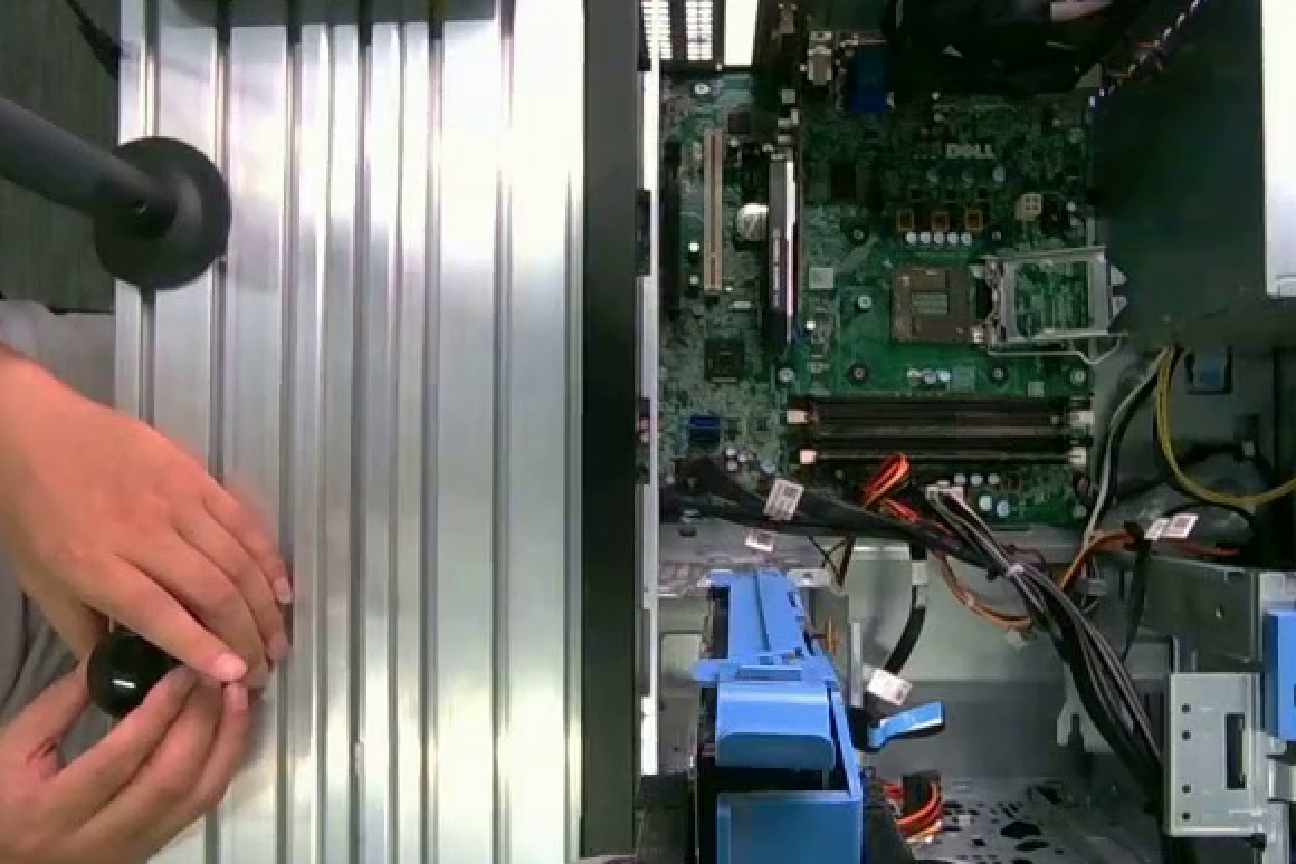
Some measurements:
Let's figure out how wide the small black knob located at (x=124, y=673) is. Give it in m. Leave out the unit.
0.038

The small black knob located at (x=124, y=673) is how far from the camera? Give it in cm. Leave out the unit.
43.2

